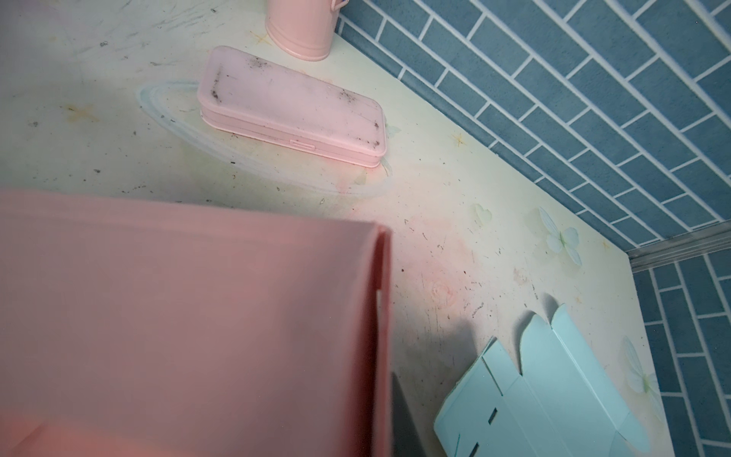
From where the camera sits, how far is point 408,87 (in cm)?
48.8

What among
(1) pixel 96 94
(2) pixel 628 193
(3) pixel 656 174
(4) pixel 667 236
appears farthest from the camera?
(4) pixel 667 236

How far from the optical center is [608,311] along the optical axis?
0.45 m

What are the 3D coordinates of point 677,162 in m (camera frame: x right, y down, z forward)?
(0.514, -0.122, 0.432)

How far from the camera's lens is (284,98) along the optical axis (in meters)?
0.29

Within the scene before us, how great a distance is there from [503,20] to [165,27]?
43.8 centimetres

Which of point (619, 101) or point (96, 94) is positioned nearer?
point (96, 94)

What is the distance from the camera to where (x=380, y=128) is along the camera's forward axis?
333mm

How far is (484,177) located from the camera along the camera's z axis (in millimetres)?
447

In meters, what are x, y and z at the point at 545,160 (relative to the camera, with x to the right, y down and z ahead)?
(0.340, -0.145, 0.506)

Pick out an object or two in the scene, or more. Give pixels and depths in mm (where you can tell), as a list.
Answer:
- flat blue box blank (553, 395): 323 mm
- tall pink panel (198, 316)
- pencil case (292, 106): 286 mm

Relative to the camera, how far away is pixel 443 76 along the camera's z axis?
0.45 meters

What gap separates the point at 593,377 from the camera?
36.4cm

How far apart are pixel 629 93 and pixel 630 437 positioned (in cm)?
46.1

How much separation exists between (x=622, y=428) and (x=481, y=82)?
1.722 feet

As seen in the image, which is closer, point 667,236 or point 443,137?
point 443,137

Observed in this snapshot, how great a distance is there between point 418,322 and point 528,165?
0.42 m

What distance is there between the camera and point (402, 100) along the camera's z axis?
430 millimetres
